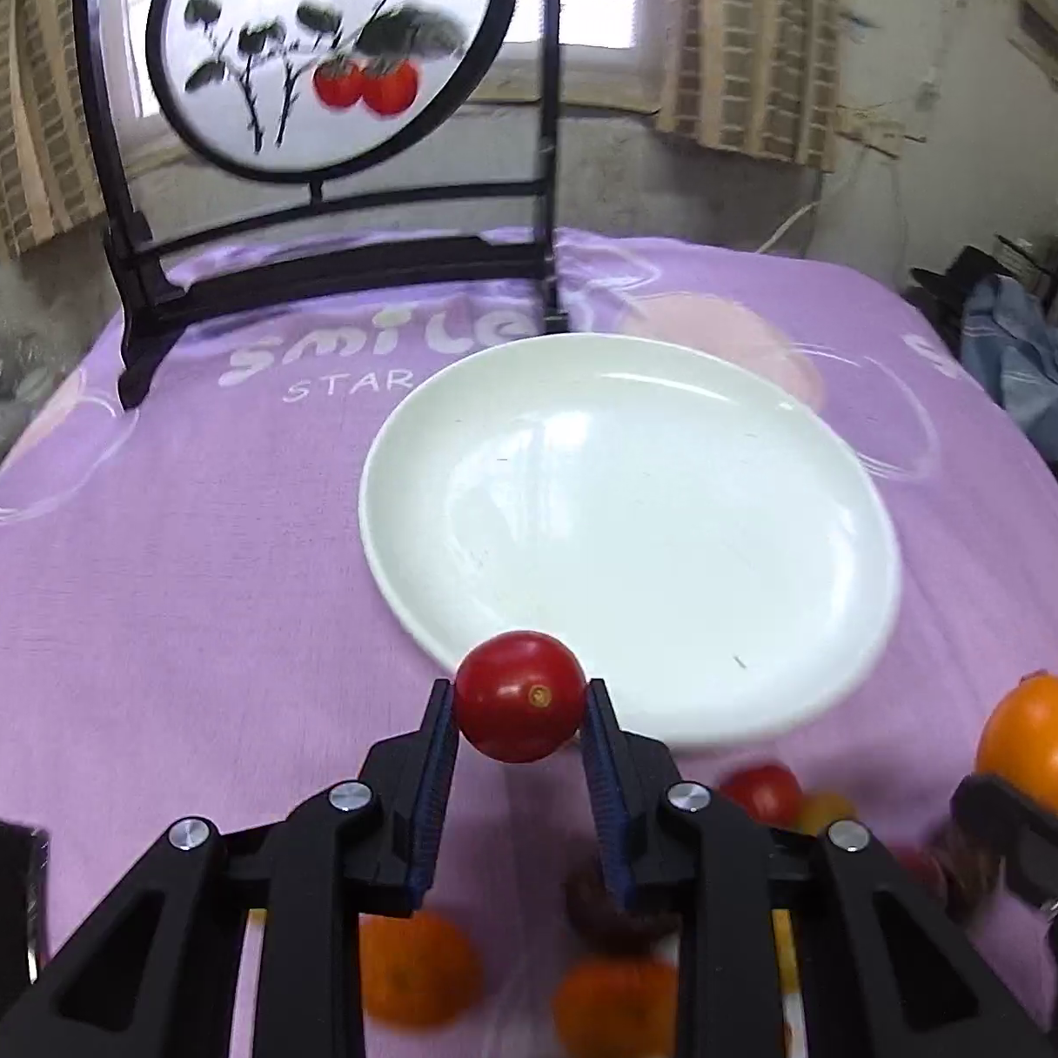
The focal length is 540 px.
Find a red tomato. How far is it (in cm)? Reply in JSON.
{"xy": [517, 697], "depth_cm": 10.7}
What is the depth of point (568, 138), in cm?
74.3
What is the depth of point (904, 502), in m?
0.269
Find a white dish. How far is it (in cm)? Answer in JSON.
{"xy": [638, 500], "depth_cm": 26.4}
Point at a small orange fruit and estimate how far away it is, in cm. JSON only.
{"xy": [420, 972], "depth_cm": 12.0}
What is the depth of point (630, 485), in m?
0.271
